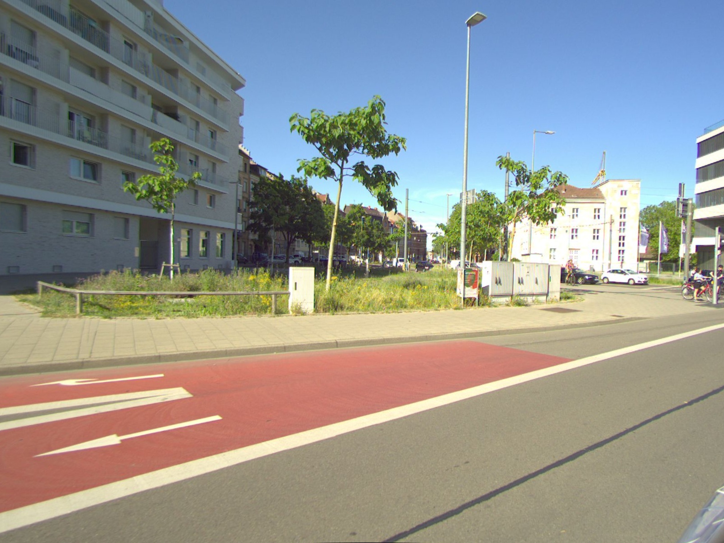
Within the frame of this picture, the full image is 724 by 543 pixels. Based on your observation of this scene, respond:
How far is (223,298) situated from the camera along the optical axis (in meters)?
11.8

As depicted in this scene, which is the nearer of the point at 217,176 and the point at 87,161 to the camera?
the point at 87,161

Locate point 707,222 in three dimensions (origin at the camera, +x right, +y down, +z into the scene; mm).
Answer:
(50292, -6802, 64296)

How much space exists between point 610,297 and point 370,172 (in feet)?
38.4

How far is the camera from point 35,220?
23.9 metres

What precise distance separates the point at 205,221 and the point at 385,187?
29056 millimetres

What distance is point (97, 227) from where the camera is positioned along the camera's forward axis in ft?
91.9

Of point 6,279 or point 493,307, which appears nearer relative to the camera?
point 493,307

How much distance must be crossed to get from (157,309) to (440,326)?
6.61 meters

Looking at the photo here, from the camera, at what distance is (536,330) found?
10.4m

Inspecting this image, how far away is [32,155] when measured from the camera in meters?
23.3

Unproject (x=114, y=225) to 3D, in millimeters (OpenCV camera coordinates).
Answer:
(-16195, -2921, 29735)

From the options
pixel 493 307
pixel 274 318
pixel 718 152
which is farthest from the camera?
pixel 718 152

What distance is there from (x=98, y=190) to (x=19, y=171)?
16.4ft

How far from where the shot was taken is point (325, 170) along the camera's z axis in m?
14.3

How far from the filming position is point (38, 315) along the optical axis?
938 cm

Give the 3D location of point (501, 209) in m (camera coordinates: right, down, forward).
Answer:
(8.82, -3.76, 28.24)

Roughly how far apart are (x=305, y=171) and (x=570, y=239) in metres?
74.9

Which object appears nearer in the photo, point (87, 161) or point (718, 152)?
point (87, 161)

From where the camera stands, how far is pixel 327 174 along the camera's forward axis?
14473mm

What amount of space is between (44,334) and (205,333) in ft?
8.65

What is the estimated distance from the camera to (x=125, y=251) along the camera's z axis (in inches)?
1197

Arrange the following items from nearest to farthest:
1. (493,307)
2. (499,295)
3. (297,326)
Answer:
(297,326) < (493,307) < (499,295)
